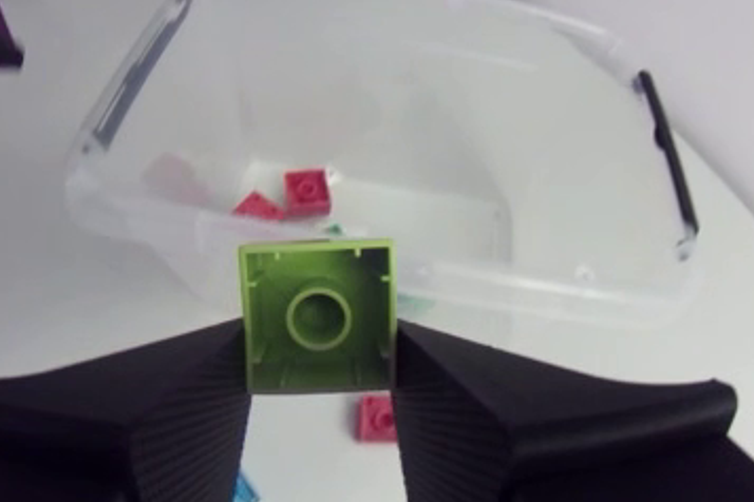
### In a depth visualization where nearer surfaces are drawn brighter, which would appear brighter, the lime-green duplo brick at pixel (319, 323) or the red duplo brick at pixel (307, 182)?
the lime-green duplo brick

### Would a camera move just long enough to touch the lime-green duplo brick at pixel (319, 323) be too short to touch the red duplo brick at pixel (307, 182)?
yes

